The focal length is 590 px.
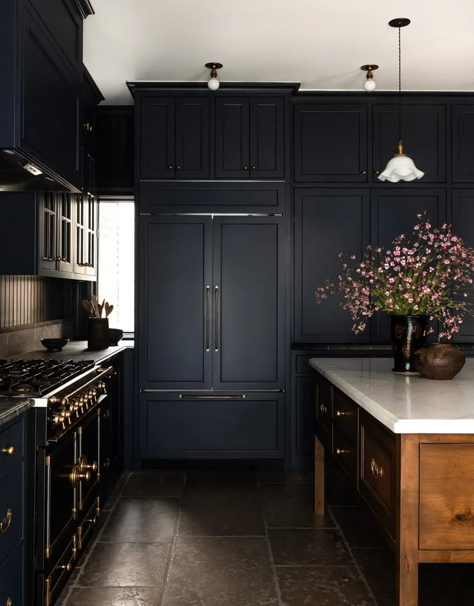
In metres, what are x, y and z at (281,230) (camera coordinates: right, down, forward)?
(0.33, -0.53, 4.34)

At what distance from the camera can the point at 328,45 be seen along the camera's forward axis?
3.61 metres

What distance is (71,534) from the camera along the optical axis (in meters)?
2.64

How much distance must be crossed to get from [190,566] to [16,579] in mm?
979

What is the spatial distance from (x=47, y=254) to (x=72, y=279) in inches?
34.1

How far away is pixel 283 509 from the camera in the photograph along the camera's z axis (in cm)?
356

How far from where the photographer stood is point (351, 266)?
4.45 meters

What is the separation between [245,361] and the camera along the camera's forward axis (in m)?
4.33

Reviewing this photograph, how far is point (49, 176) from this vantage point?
2.60m

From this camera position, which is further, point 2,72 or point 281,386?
point 281,386

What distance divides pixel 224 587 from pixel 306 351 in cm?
204

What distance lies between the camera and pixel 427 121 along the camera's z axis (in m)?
4.46

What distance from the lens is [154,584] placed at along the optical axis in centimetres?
263

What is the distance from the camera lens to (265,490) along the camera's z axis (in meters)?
3.92

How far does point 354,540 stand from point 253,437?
136 cm

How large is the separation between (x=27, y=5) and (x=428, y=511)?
88.1 inches

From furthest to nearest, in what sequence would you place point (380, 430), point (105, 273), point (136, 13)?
point (105, 273), point (136, 13), point (380, 430)

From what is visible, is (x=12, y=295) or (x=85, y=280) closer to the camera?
(x=12, y=295)

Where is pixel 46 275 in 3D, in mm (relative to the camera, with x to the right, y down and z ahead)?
(-1048, -154, 3256)

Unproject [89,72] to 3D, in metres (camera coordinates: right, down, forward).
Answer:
(-1.00, -1.57, 4.03)

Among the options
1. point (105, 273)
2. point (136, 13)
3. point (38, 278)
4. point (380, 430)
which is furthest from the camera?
point (105, 273)

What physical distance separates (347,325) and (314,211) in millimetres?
893

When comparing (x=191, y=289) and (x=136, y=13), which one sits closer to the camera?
(x=136, y=13)
